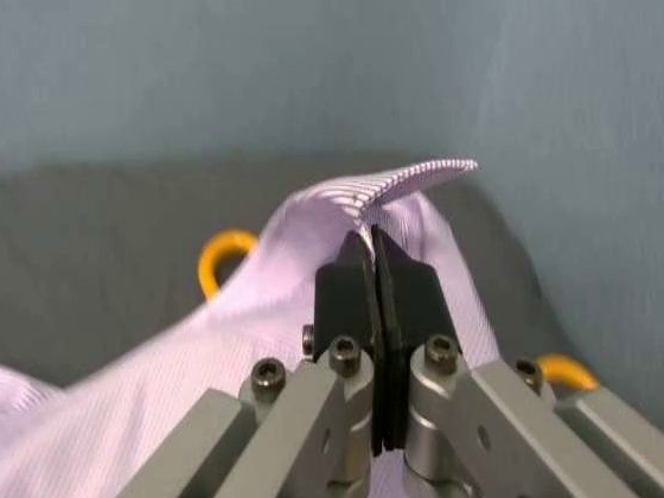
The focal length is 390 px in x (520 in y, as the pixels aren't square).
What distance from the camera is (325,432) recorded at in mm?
75

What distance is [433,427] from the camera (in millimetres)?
90

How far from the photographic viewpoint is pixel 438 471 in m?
0.093

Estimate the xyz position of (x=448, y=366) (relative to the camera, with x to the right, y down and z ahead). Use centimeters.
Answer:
(2.8, 2.1, 9.0)

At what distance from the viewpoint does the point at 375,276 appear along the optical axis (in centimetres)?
12.4

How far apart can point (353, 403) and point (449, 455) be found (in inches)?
1.01

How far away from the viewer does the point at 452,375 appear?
9.0 cm

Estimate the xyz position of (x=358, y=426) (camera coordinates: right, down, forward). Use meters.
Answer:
(0.006, 0.031, 0.090)

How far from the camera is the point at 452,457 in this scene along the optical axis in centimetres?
9.1

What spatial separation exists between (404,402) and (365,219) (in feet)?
0.201

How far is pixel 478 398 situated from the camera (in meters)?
0.076

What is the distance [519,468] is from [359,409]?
0.115ft

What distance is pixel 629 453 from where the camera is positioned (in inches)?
2.52

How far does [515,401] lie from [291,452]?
4.2cm
